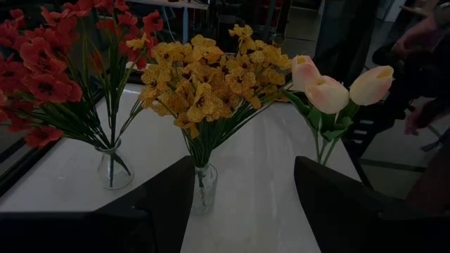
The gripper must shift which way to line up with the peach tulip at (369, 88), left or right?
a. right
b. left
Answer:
a.
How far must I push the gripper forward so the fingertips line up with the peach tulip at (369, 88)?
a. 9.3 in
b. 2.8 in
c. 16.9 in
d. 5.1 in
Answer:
d.
